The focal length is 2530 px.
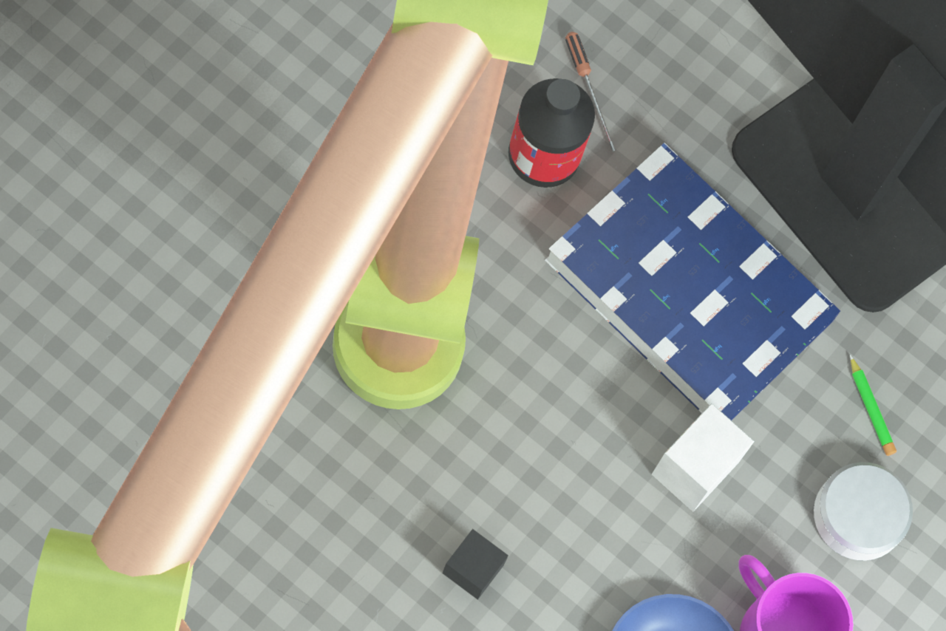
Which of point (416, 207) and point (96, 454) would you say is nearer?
point (416, 207)

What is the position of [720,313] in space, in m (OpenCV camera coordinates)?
(0.227, -0.002, 2.325)

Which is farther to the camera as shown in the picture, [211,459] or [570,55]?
[570,55]

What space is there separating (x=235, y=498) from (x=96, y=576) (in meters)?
0.561

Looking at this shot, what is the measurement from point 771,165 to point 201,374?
858mm

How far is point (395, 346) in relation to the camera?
2205 mm

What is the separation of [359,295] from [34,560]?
0.392 m

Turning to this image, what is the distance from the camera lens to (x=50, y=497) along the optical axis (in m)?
2.243

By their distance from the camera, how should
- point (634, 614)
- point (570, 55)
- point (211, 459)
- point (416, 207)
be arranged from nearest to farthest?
point (211, 459) < point (416, 207) < point (634, 614) < point (570, 55)

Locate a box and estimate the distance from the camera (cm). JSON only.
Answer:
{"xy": [702, 457], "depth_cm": 223.4}

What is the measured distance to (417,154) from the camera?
1698 mm

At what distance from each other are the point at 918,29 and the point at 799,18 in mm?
190

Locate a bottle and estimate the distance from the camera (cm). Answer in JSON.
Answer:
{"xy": [550, 132], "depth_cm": 228.3}

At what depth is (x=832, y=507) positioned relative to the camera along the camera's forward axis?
2273 millimetres

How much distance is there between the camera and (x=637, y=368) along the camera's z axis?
2334 millimetres

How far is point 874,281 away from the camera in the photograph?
2.374 metres

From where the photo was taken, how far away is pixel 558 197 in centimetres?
238.1

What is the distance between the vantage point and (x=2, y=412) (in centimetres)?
226.3

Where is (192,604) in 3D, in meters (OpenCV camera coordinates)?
(-0.247, 0.254, 2.225)
